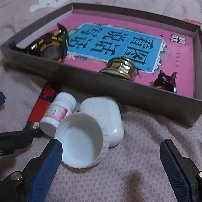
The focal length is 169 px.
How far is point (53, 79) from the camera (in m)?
0.212
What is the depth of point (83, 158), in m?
0.145
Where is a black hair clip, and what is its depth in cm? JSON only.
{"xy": [166, 80], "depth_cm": 19.1}
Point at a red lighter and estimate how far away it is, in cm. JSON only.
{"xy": [42, 105], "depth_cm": 18.7}
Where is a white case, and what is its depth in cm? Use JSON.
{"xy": [104, 115], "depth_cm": 17.1}
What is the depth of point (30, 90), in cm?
21.1
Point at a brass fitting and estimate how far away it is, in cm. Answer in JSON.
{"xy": [122, 67], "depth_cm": 17.7}
